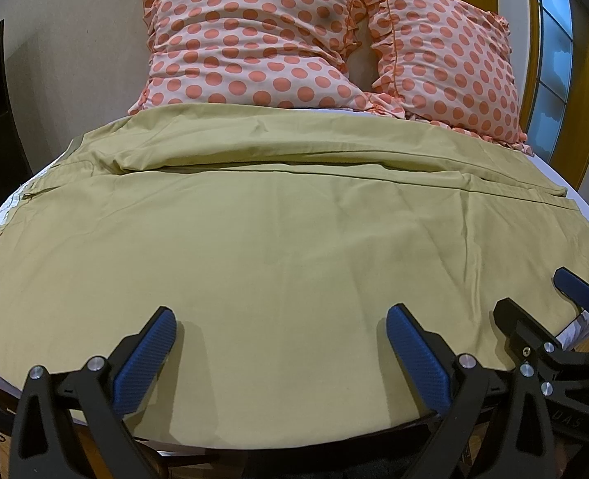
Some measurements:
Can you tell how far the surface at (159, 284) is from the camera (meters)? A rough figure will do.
0.12 m
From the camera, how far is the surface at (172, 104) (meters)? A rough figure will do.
0.33 m
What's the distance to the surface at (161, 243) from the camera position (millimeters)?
147 mm
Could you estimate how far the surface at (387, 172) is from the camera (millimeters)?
222 mm
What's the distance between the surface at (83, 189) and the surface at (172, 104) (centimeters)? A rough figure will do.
22 cm
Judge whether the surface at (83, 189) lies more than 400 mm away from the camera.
no
